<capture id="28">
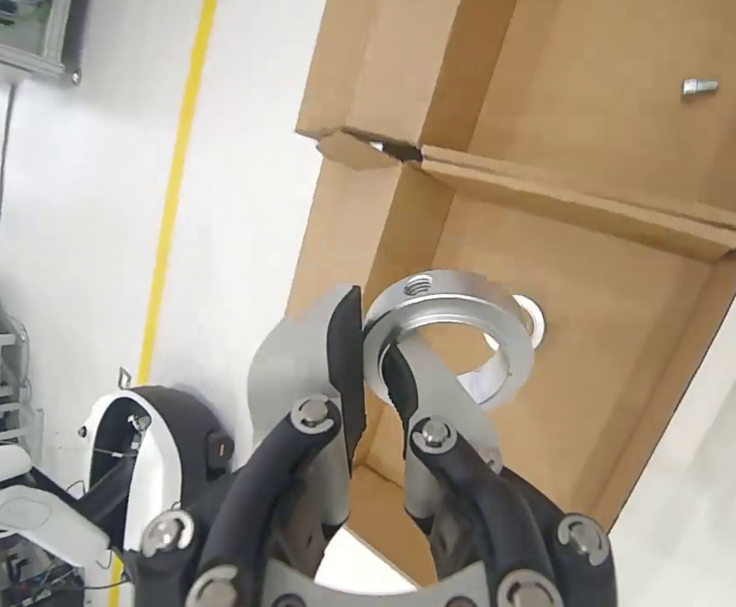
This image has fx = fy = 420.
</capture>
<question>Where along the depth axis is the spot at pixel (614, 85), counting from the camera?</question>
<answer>around 297 mm</answer>
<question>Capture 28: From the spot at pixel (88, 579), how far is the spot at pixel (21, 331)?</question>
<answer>around 1901 mm</answer>
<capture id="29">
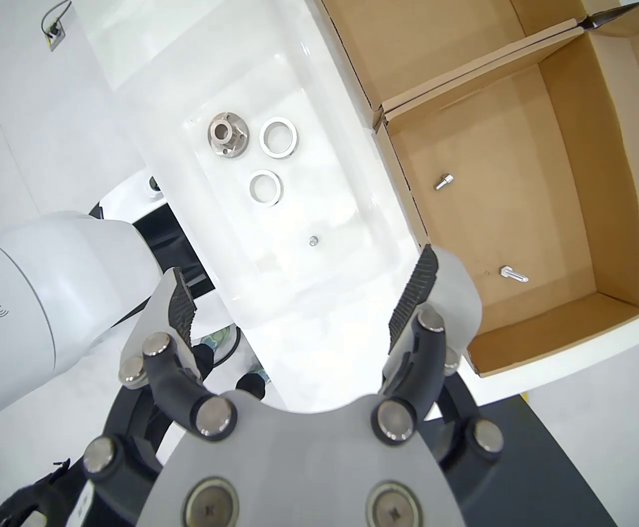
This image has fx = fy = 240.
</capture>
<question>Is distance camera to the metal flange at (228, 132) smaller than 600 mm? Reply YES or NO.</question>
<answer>YES</answer>
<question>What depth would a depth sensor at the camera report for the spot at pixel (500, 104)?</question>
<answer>around 262 mm</answer>
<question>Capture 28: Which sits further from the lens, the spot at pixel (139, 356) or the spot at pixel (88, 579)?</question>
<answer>the spot at pixel (88, 579)</answer>
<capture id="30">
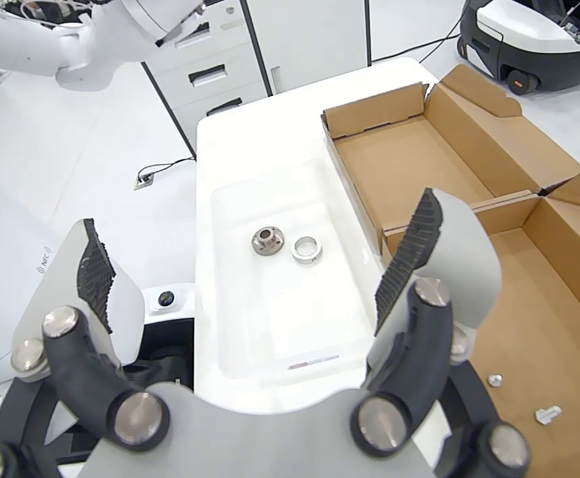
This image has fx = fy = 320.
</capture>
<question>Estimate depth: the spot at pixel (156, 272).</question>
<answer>around 1435 mm</answer>
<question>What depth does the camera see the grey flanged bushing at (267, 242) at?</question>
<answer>around 540 mm</answer>
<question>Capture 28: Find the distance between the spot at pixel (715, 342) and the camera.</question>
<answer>around 259 mm</answer>
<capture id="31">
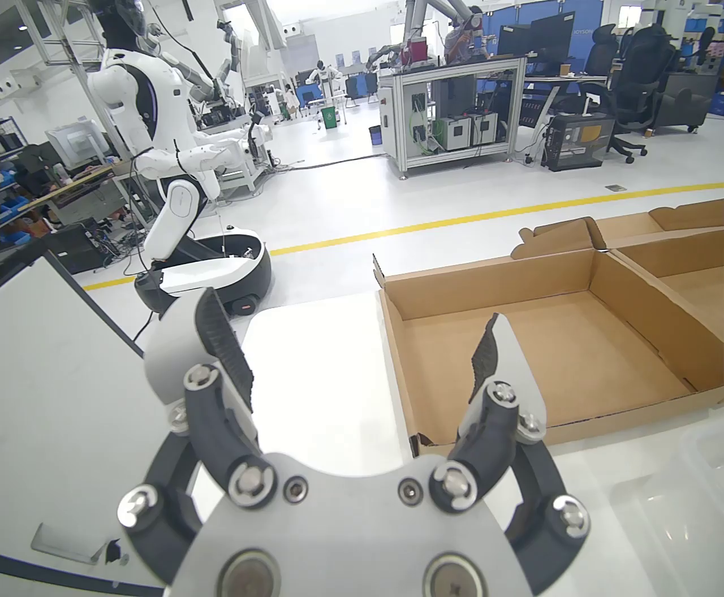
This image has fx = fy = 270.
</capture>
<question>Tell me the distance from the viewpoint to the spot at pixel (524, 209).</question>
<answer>around 2012 mm</answer>
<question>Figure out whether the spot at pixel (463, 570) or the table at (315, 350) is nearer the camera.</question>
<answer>the spot at pixel (463, 570)</answer>
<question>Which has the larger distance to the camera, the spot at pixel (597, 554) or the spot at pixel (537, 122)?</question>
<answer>the spot at pixel (537, 122)</answer>
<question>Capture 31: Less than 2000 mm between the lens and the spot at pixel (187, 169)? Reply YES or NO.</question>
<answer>YES</answer>
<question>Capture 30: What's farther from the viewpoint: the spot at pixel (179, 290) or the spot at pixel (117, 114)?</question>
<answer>the spot at pixel (117, 114)</answer>
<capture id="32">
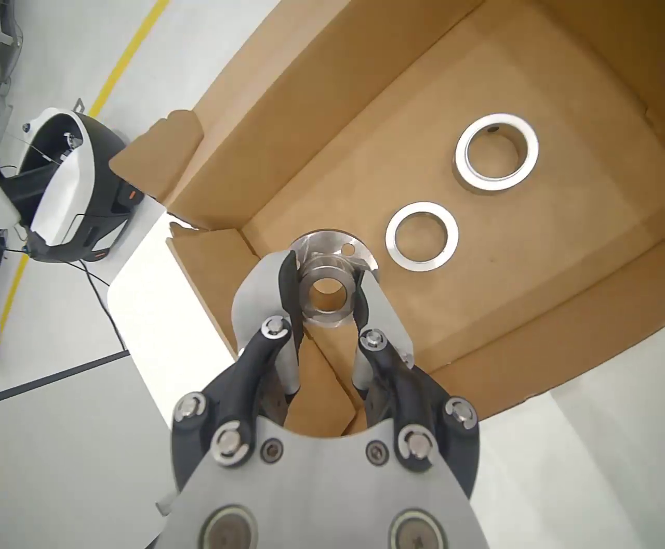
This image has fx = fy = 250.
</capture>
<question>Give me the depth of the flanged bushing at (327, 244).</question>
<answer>around 130 mm</answer>
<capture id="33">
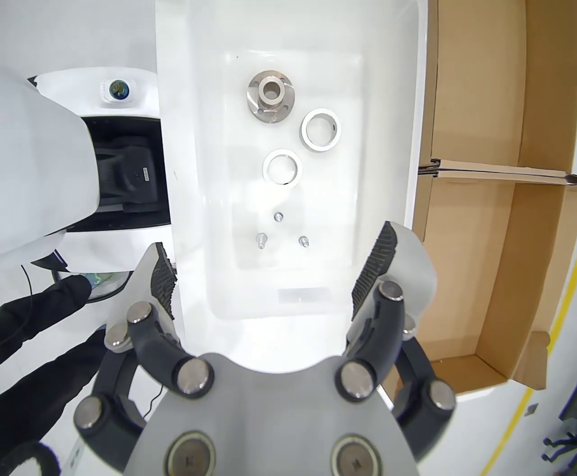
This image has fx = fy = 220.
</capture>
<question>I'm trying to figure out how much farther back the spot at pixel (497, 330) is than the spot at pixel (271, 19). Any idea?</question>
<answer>around 86 mm</answer>
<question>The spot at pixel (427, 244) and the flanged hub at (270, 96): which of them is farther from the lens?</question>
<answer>the spot at pixel (427, 244)</answer>
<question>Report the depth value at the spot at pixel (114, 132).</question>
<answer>around 584 mm</answer>
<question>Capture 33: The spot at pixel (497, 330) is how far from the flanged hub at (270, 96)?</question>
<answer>around 498 mm</answer>
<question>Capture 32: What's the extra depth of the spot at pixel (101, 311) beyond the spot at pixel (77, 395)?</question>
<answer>around 1041 mm</answer>
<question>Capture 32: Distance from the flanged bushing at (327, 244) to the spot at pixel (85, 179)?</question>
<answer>around 1421 mm</answer>
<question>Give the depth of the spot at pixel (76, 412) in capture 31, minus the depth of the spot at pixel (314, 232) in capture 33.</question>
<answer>90 mm</answer>
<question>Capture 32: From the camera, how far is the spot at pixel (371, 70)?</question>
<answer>around 174 mm</answer>
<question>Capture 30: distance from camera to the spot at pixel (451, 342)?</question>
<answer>around 78 mm</answer>
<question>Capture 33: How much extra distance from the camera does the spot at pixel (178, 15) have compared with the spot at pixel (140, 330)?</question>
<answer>around 161 mm</answer>
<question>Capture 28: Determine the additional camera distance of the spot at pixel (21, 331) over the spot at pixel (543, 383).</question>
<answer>around 2782 mm</answer>
